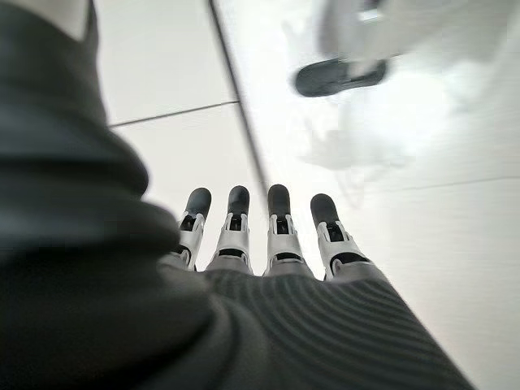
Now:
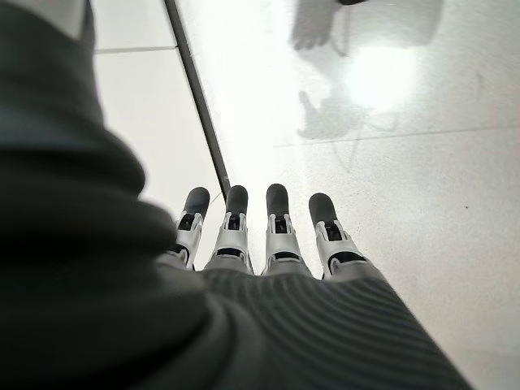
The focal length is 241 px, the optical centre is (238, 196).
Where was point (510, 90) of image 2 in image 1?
out of view
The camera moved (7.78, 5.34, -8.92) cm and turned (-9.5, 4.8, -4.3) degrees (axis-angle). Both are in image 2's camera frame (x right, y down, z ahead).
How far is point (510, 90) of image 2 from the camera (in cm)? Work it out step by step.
Same point in image 1: out of view, so can't triangulate
Depth by eye ≈ 38.5 cm
